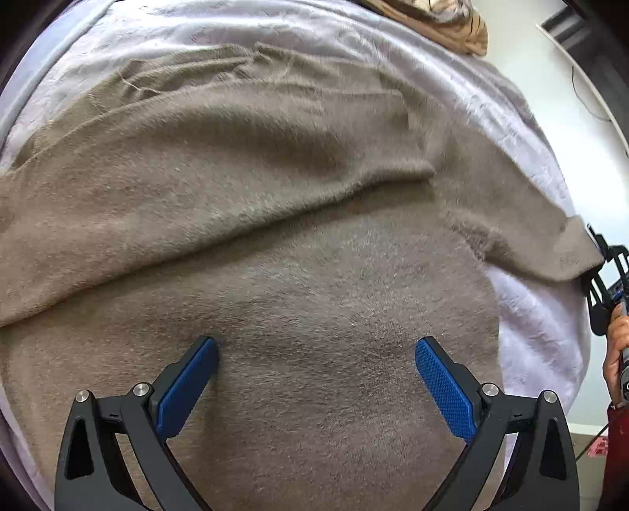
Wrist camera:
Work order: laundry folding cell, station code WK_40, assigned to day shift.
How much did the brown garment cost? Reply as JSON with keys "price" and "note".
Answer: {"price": null, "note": "can't tell the price from a photo"}
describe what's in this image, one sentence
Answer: A wrist-camera view of two black gripper jaws with blue pads over a rumpled brownish garment lying on a white cloth, with part of a person's hand holding a device at the right edge.
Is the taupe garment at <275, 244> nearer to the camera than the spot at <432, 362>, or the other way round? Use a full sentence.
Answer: Of the spot at <432, 362> and the taupe garment at <275, 244>, nearest the camera position is the spot at <432, 362>.
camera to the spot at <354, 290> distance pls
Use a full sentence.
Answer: The spot at <354, 290> sits 0.131 m from the camera.
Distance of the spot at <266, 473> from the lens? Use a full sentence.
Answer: From the lens, the spot at <266, 473> is about 0.091 m away.
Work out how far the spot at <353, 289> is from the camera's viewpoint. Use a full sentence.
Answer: The picture puts the spot at <353, 289> at a depth of 0.131 m.
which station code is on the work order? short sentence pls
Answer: The station code is WK_40.
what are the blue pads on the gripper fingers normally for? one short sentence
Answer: They normally give the fingers extra grip on whatever they pick up.
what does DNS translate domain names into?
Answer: IP addresses
